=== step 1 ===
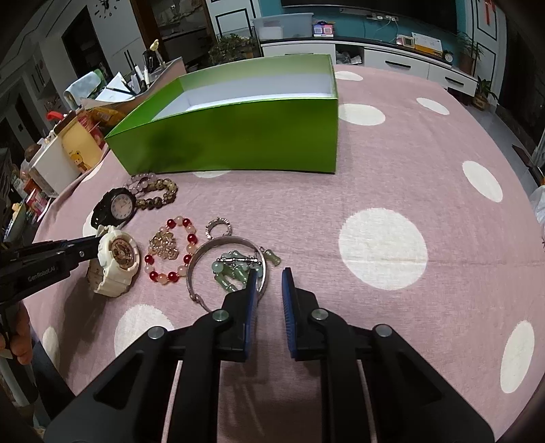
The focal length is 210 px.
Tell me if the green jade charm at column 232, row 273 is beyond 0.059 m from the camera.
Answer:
Yep.
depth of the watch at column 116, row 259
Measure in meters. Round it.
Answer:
0.14 m.
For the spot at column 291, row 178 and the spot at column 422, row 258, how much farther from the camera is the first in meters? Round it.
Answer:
0.07 m.
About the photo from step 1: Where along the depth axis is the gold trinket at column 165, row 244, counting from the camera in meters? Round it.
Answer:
0.17 m.
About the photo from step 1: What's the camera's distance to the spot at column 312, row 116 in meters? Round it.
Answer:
0.14 m.
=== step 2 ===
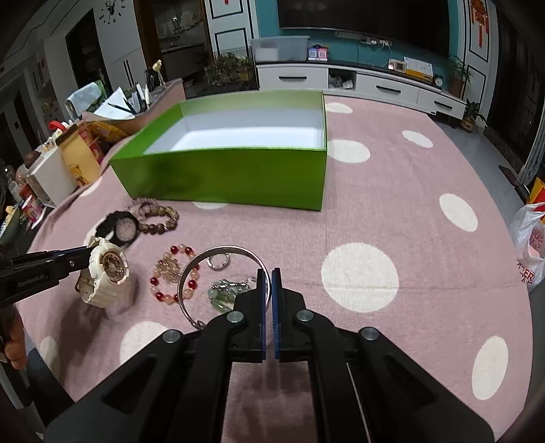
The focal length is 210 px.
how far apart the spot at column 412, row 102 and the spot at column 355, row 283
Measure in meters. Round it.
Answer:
2.00 m.
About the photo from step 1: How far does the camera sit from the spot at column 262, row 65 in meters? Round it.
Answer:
0.27 m.
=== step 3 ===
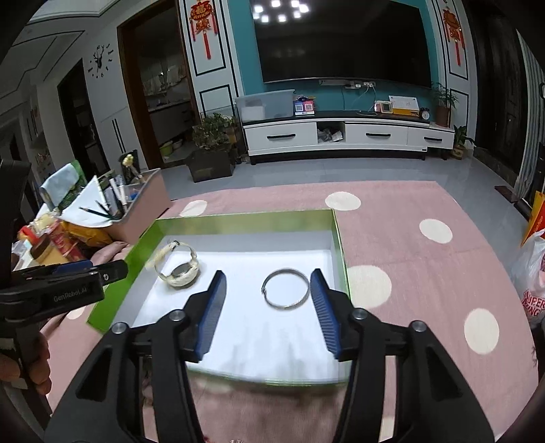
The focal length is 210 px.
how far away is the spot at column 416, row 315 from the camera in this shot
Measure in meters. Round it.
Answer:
0.19 m.
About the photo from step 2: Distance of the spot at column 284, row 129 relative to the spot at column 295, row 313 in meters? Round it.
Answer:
0.33 m.
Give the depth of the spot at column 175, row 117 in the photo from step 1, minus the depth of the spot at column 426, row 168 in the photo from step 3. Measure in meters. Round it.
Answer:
-1.25 m.
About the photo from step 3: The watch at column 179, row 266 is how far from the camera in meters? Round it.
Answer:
0.30 m.
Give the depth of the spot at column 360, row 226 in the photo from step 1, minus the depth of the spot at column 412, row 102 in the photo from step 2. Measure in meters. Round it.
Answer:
-1.17 m.
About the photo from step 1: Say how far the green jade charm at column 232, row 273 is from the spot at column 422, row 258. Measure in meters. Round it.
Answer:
0.14 m.
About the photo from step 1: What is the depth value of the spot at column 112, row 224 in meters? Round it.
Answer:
0.18 m.
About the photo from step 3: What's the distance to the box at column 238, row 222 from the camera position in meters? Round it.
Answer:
0.29 m.
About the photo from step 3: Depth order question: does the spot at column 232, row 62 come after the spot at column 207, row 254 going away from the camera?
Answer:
Yep.
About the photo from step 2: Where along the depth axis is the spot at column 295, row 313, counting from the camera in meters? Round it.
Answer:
0.08 m.
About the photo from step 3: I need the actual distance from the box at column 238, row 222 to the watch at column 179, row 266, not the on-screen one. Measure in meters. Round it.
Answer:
0.12 m.
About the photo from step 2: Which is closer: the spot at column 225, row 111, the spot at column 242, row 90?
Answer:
The spot at column 225, row 111.
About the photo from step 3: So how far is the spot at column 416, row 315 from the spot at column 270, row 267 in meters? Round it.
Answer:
0.21 m.
